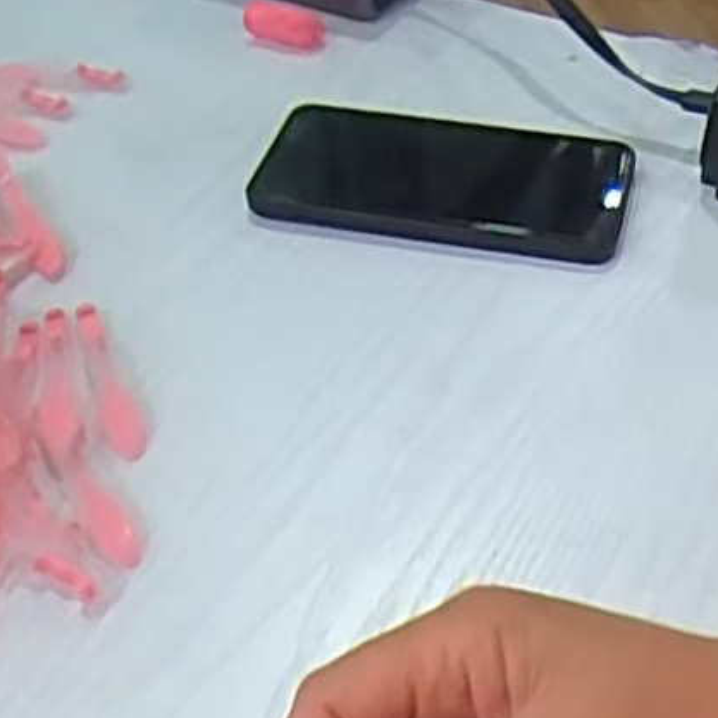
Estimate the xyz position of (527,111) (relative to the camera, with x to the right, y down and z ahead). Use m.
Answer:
(0.079, -0.116, 0.529)

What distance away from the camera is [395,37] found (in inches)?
23.80

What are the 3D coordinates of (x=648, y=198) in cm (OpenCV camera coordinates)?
(12.4, -6.8, 48.4)

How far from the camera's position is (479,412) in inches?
16.36

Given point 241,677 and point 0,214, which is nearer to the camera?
point 241,677

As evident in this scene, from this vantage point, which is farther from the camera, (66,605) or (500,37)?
(500,37)

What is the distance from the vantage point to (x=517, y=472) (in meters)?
0.39

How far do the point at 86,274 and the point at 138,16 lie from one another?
22.9 centimetres

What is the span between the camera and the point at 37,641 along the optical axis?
0.36 m

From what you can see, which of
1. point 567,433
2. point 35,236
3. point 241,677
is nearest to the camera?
point 241,677

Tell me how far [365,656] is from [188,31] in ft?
1.48

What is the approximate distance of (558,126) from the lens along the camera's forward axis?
52.5cm

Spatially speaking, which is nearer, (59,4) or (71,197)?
(71,197)

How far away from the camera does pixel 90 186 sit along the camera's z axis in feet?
1.73

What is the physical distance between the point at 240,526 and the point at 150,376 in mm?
79

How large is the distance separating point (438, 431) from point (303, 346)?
0.224ft

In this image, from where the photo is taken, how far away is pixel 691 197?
19.13 inches

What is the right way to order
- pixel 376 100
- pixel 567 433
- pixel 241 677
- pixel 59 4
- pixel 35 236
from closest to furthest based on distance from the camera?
1. pixel 241 677
2. pixel 567 433
3. pixel 35 236
4. pixel 376 100
5. pixel 59 4

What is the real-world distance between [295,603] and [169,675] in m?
0.04

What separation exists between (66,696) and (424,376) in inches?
6.62

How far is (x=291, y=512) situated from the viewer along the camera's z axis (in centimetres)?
38.7

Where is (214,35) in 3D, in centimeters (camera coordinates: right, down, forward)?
(-7.9, -17.7, 62.5)

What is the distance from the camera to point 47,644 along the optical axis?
1.184 ft
